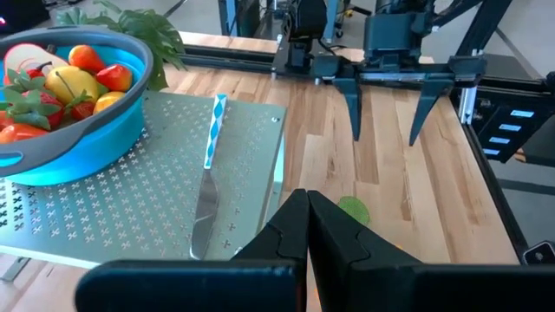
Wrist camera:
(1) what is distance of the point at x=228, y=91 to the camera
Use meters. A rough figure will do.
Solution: 0.64m
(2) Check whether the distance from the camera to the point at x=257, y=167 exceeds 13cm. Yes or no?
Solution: yes
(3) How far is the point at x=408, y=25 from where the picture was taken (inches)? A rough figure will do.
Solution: 11in
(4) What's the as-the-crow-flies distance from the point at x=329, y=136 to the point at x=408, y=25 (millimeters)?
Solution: 283mm
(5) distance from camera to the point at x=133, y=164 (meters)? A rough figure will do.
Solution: 0.29m
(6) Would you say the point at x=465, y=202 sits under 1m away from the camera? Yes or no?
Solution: yes
